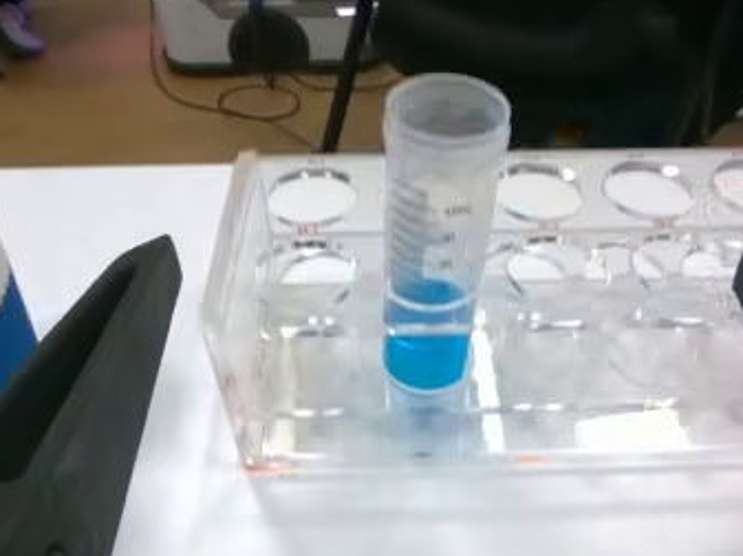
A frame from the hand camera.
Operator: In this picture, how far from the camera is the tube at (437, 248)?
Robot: 180 mm.
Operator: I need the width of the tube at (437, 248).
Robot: Roughly 27 mm.
